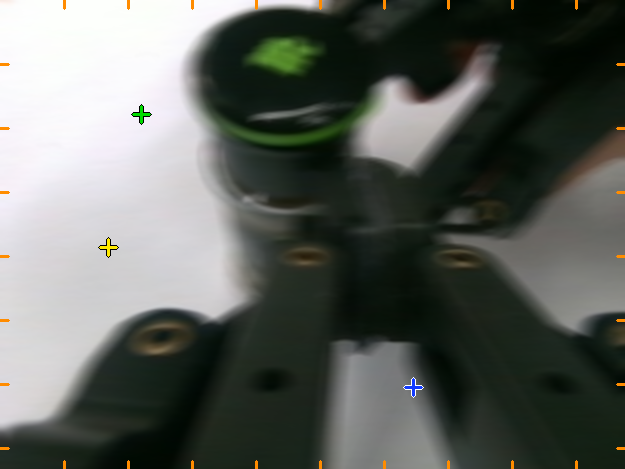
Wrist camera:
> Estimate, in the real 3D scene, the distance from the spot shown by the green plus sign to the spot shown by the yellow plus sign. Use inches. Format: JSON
{"value_in": 3.0}
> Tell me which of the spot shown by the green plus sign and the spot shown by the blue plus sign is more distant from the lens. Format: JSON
{"value": "spot shown by the green plus sign"}
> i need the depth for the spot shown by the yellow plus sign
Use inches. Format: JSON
{"value_in": 7.2}
